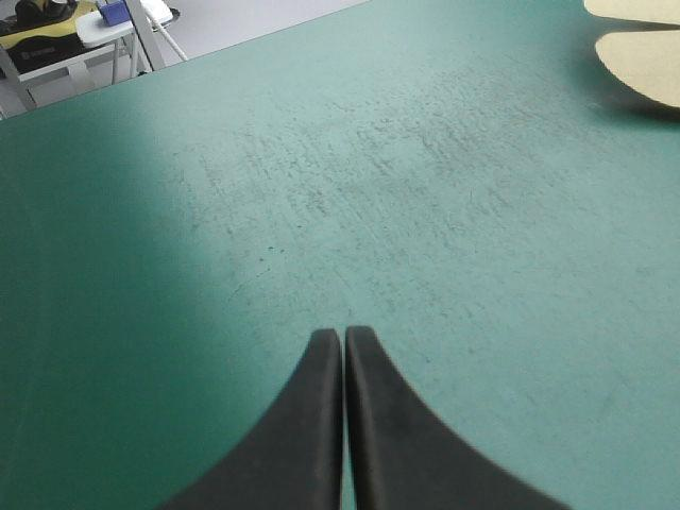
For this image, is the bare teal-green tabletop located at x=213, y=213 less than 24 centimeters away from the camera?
no
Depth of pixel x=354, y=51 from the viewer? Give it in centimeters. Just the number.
65.5
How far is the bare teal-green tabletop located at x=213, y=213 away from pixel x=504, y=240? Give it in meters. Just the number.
0.240
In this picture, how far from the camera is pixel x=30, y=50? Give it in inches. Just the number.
97.2
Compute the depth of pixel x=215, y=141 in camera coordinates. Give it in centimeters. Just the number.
54.4
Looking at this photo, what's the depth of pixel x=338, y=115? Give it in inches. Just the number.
21.4
